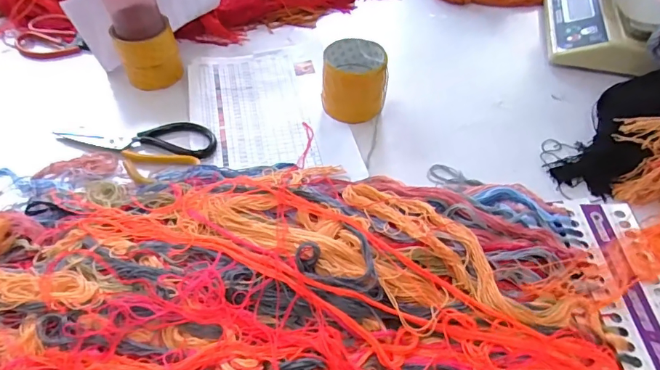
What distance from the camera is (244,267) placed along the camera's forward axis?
0.41m

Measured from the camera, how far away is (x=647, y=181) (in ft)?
1.65

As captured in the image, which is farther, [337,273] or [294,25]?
[294,25]

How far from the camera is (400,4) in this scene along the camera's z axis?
81.6cm

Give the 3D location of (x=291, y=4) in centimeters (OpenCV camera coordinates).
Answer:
(-6.8, -32.3, 77.6)

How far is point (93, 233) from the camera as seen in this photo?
17.39 inches

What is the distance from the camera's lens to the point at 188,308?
14.88 inches

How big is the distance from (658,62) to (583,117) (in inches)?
5.20

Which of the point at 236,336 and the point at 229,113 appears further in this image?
the point at 229,113

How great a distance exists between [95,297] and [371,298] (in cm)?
24.8

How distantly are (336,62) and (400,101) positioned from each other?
0.467 ft

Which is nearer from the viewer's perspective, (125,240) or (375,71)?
(125,240)

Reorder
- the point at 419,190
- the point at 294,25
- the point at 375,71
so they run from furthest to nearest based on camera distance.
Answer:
1. the point at 294,25
2. the point at 375,71
3. the point at 419,190

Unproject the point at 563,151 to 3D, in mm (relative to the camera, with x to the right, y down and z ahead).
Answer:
(298, -42, 553)

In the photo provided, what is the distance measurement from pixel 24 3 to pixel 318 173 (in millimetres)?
642

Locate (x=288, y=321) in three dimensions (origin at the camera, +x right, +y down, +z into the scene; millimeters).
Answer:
(-38, 122, 389)

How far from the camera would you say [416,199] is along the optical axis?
19.09 inches

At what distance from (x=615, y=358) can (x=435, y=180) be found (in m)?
0.25

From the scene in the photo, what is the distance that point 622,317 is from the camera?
0.41 metres

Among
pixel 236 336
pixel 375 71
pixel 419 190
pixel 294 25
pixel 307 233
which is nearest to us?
pixel 236 336

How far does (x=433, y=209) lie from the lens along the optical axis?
472 mm

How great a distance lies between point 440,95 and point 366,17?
0.22 metres

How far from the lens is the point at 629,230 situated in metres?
0.48
